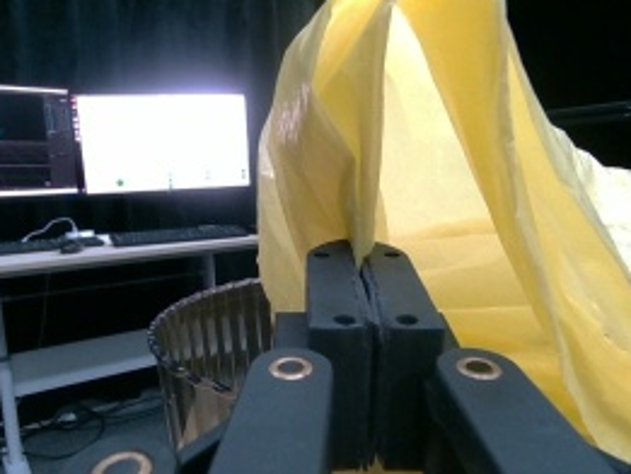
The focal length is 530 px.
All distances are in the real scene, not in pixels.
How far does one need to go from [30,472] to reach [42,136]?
41.67 inches

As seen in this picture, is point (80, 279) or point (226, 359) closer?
point (226, 359)

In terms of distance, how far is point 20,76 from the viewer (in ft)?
5.861

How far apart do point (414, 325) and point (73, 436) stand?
207.2 centimetres

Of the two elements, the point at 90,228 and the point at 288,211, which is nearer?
the point at 288,211

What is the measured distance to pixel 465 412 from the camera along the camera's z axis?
0.065m

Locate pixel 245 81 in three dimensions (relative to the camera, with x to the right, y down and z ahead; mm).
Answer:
(-306, -675, 2290)

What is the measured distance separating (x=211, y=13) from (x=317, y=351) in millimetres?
2362

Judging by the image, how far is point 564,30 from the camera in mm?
1275

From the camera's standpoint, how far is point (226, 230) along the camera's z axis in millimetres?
1816

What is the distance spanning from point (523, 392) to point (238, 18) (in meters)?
2.428

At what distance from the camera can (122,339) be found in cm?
186.6

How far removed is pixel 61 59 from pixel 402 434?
6.937 feet

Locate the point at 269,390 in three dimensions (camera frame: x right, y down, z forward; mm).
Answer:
(-6, 20, 67)

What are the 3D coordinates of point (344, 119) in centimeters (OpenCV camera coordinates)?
(0.6, -2.5, 11.3)

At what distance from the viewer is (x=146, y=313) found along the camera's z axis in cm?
197.9

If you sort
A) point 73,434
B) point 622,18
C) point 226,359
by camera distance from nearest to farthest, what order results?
point 226,359
point 622,18
point 73,434

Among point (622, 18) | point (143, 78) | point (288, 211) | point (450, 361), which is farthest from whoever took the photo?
point (143, 78)

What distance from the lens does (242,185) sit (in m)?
1.934

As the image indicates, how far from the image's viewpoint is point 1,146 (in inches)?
62.22

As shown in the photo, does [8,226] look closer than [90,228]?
Yes

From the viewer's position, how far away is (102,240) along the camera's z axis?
5.266 ft

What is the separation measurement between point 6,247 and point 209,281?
70.6cm
